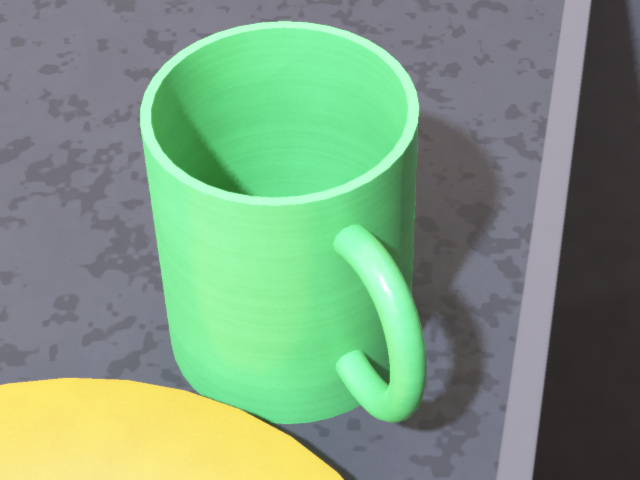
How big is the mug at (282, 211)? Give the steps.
True span ≈ 12.2 cm
Edge pixels: (276, 22), (289, 423)
Span in pixels = √((289 − 276)² + (423 − 22)²) = 401 px
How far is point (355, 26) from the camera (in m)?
0.593
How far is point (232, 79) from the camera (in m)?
0.450
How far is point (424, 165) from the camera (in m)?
0.536
